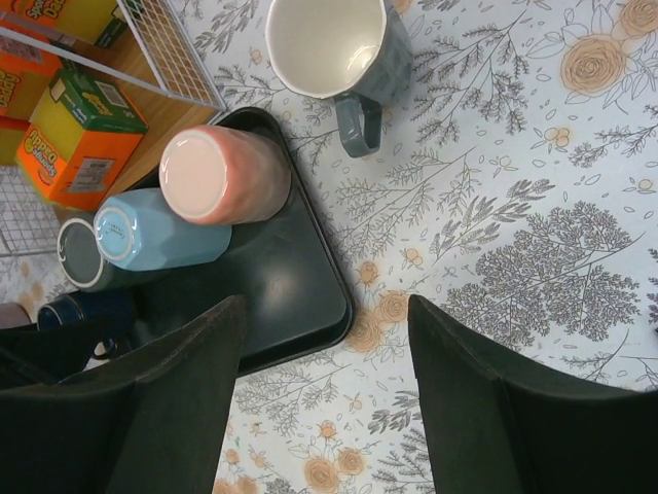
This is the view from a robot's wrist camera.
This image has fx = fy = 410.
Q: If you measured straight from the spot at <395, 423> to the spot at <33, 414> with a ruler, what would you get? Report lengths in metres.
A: approximately 0.380 metres
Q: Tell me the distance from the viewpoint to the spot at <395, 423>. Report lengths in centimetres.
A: approximately 38.4 centimetres
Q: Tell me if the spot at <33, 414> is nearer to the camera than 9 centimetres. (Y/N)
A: Y
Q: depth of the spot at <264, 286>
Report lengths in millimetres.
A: approximately 422 millimetres
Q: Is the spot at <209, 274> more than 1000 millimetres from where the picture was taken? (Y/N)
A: N
